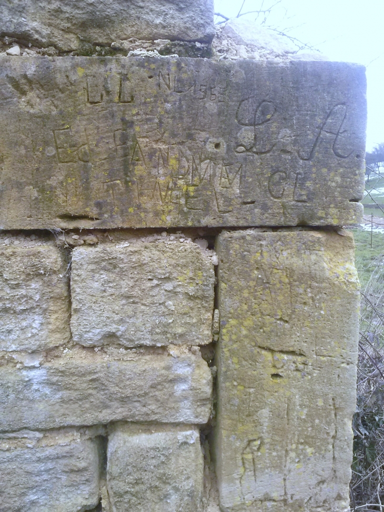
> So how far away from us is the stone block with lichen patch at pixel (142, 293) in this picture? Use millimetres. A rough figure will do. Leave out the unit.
628
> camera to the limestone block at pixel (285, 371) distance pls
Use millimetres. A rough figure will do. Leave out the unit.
634
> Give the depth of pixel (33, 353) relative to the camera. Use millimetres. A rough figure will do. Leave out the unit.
631
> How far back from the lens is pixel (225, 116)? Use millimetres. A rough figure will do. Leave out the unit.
596
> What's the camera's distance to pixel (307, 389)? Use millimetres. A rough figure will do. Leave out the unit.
635
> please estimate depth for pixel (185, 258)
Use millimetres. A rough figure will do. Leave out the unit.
626
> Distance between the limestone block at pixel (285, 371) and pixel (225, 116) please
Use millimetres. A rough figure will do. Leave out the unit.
398
